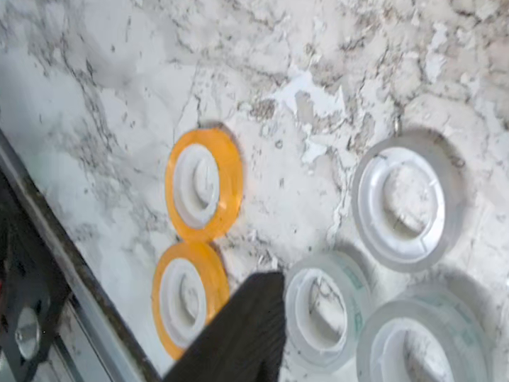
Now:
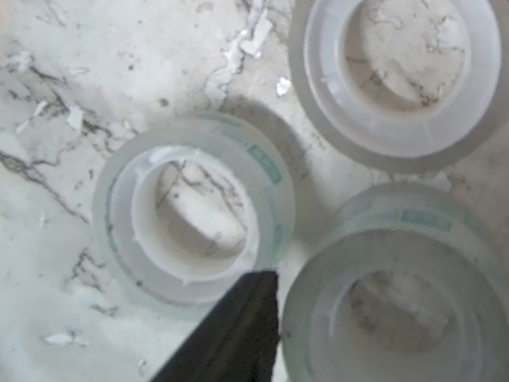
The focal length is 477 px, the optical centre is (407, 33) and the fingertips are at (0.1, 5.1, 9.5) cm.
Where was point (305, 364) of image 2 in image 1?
out of view
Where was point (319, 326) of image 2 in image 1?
[375, 368]
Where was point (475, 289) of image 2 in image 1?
[449, 343]
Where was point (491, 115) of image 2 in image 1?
[448, 230]
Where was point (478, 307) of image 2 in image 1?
[451, 355]
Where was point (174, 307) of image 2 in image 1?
[315, 367]
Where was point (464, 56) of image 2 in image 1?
[432, 200]
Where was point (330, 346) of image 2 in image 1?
out of view
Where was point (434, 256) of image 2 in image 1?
[423, 317]
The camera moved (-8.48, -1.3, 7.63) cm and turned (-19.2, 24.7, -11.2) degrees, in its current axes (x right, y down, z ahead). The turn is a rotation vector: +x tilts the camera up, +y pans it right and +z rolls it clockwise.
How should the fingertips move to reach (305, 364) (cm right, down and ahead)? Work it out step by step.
In image 1: out of view, so can't triangulate
Depth ≈ 9.6 cm
Right of the camera ≈ -2.1 cm
Down from the camera ≈ 6.2 cm
Offset = (right, down, depth) - fingertips = (-2.1, 6.2, 9.6) - (0.1, 5.1, 9.5) = (-2.2, 1.1, 0.1) cm
If I closed now, would that point be between the fingertips? maybe
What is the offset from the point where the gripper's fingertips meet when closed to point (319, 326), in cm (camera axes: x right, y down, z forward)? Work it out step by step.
In image 1: (375, 368)
Lens distortion: small
Corrected for the turn = (375, 368) rotated by (19.2, -24.7, 11.2) degrees = (119, 167)
Parallax in x = 119 - 319 = -200 px
Pixels from centre = 119 - 407 = -288 px
Depth = (focal length · move right - pixels from centre · move ahead) / parallax = (477 · (-8.48) - (-288) · 7.63) / (-200) = (-4044.96 - (-2197.44)) / (-200) = -1847.52 / (-200) = 9.2 cm
Right of the camera ≈ -1.7 cm
Down from the camera ≈ 5.3 cm
Offset = (right, down, depth) - fingertips = (-1.7, 5.3, 9.2) - (0.1, 5.1, 9.5) = (-1.8, 0.2, -0.3) cm
If I closed now, would that point be between the fingertips? yes
